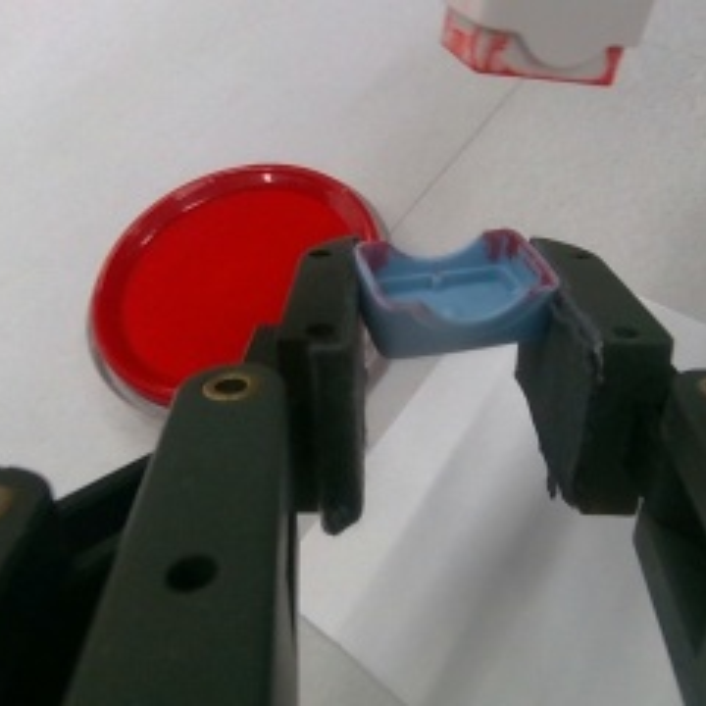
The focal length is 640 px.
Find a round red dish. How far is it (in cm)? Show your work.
Position in the image: (198, 272)
Edges: (106, 363), (319, 173)
Span in the image = √((319 − 106)² + (363 − 173)²) = 285 px
Real span ≈ 7.4 cm
Depth = focal length × real span / span in the image = 640 × 7.4 / 285 = 16.6 cm
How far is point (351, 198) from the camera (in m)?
0.168
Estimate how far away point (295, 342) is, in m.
0.081
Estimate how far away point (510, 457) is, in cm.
14.2
